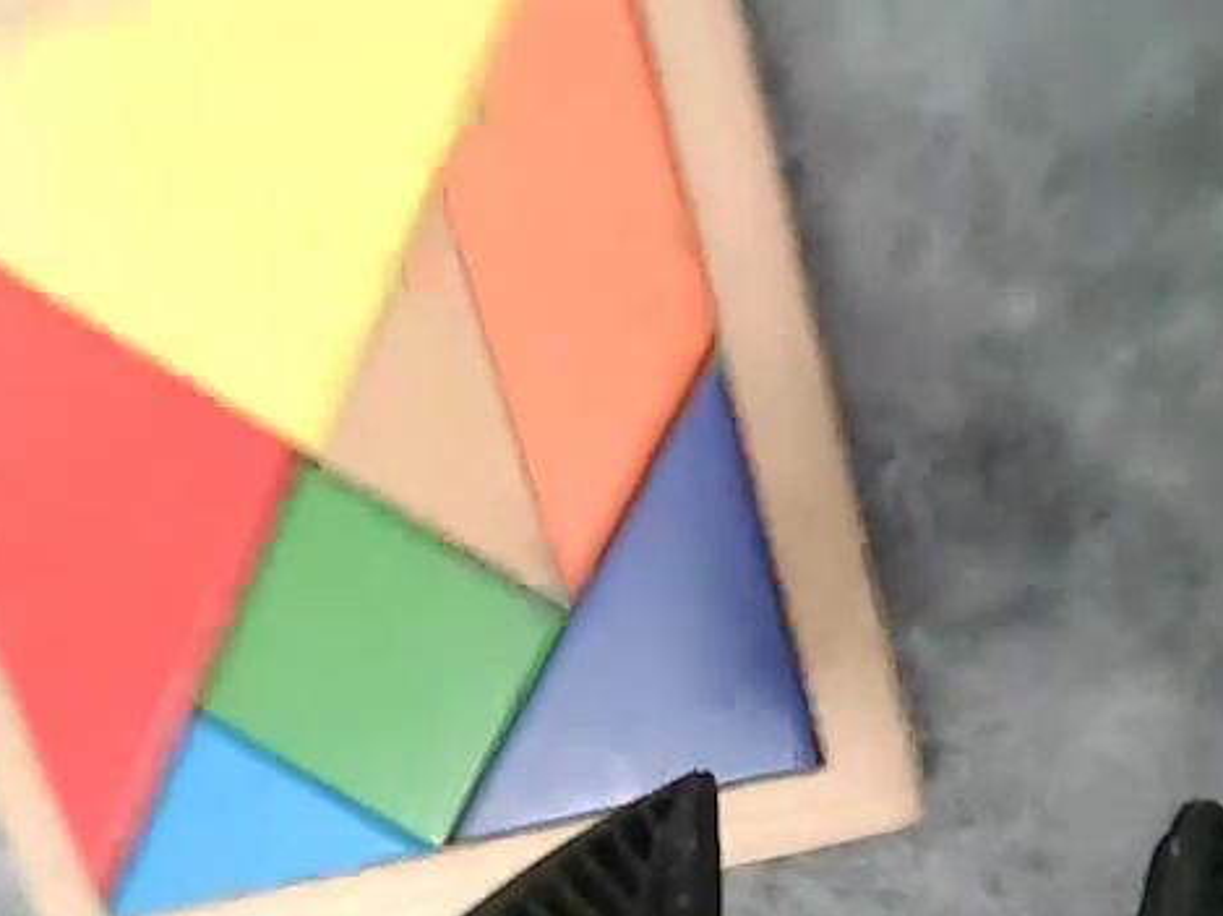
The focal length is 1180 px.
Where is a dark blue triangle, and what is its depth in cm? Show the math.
Position in the image: (661, 653)
Opposite edges: (580, 596), (810, 719)
Span in the image = √((810 - 580)² + (719 - 596)²) = 261 px
True span ≈ 3.3 cm
Depth = focal length × true span / span in the image = 1180 × 3.3 / 261 = 14.9 cm
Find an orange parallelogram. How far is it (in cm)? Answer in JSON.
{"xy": [580, 259], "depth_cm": 13.5}
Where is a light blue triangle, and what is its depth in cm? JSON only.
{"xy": [233, 823], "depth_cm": 16.1}
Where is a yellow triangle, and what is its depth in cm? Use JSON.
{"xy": [194, 186], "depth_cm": 13.9}
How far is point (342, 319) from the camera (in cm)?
14.1
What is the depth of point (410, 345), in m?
0.141
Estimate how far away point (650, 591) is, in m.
0.146
